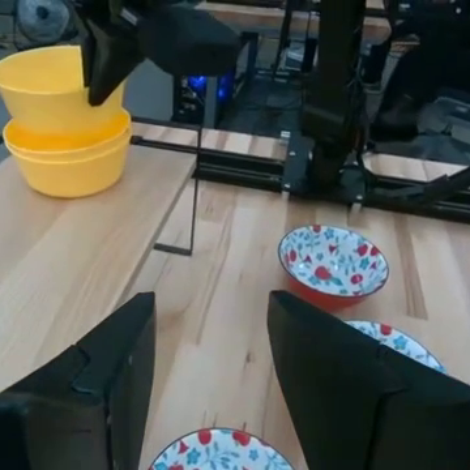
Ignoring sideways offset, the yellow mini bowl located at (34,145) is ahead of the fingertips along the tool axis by 10.6 in.
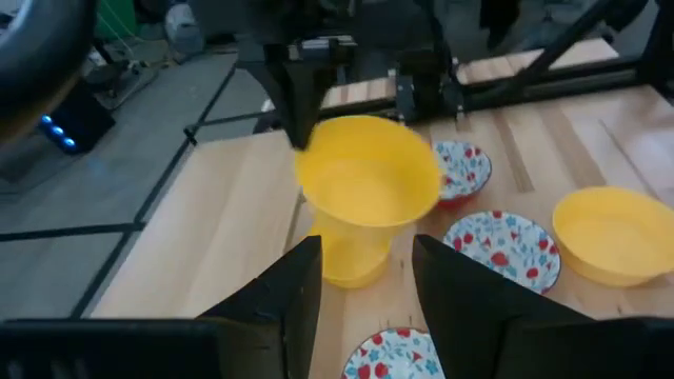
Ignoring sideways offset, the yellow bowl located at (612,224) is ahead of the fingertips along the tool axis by 11.0 in.
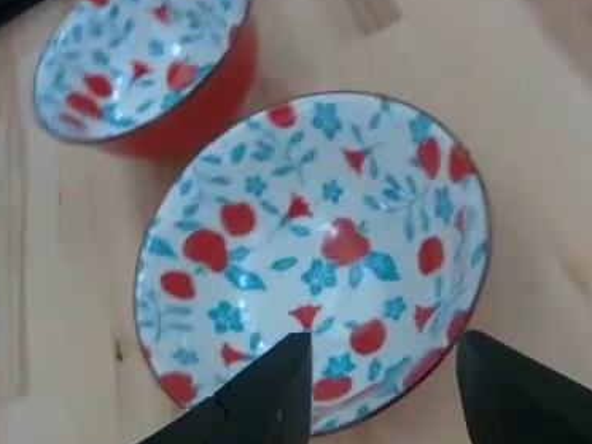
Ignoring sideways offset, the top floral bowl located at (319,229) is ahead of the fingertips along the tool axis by 4.3 in.
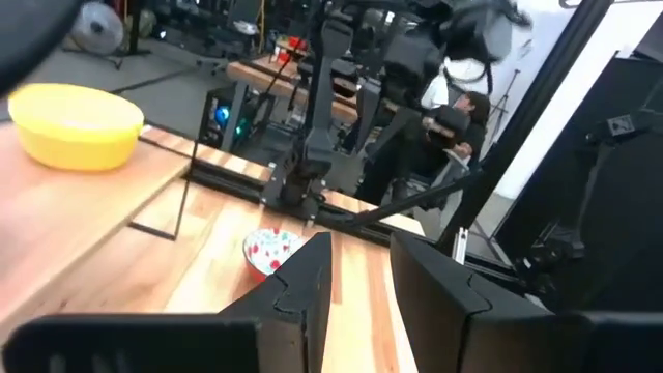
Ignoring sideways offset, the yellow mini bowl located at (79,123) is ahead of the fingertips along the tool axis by 9.4 in.
